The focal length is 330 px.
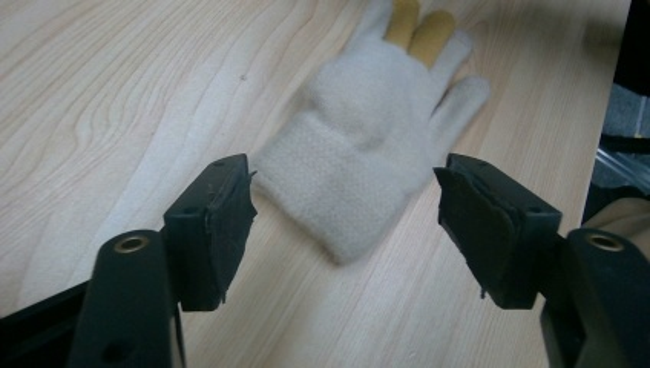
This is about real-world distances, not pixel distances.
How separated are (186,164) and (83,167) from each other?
0.05m

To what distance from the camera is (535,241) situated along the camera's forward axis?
0.07 m

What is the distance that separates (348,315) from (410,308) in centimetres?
3.4

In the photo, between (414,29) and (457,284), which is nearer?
(457,284)

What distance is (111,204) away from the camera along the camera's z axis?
16.3cm

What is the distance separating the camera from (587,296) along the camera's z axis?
0.06 m

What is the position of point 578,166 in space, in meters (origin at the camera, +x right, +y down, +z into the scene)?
(0.181, -0.013, 0.235)

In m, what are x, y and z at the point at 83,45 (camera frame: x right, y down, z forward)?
(-0.139, -0.080, 0.190)

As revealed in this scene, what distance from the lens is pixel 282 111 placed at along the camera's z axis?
201 mm

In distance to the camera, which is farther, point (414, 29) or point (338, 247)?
point (414, 29)

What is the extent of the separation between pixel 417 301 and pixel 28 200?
0.20 m

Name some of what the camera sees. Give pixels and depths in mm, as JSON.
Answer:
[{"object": "cream glove", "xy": [368, 146], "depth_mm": 182}]

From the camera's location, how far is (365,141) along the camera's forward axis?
18.0cm

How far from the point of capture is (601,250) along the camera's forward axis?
6.6cm

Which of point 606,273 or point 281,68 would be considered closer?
point 606,273

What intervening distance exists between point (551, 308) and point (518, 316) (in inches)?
5.51

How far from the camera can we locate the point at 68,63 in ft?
0.60

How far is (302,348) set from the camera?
158mm
